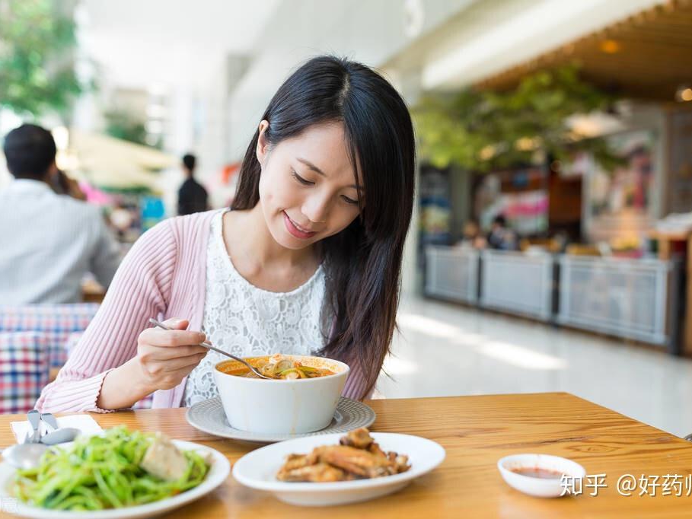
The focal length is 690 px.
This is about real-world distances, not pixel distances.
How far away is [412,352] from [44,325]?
437 cm

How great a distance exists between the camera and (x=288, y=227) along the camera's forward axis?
52.4 inches

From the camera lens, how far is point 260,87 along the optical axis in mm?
18380

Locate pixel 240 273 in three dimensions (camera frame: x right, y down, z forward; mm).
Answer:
(-232, 31, 1508)

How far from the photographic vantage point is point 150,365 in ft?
3.41

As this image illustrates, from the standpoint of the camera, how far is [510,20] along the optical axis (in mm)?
8283

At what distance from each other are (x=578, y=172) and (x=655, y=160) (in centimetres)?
202

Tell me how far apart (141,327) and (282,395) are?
555mm

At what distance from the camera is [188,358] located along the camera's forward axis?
3.40ft

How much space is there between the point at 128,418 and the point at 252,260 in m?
0.52

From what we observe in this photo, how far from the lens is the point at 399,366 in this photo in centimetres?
558

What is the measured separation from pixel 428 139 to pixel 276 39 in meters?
7.68

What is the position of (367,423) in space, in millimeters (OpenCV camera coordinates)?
(31, 242, 1017)

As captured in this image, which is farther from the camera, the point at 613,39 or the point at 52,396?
the point at 613,39

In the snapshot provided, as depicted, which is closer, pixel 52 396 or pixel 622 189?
pixel 52 396

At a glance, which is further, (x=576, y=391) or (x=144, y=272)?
(x=576, y=391)

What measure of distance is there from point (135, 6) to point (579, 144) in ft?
40.1

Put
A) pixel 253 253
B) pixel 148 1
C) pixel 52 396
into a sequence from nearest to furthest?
pixel 52 396
pixel 253 253
pixel 148 1

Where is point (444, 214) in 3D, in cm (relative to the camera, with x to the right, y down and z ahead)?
(185, -84, 1286)

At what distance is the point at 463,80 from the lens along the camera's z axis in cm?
1055

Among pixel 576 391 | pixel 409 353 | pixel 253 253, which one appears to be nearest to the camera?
pixel 253 253

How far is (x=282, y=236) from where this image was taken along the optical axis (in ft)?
4.43

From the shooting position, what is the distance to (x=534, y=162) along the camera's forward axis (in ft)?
44.6
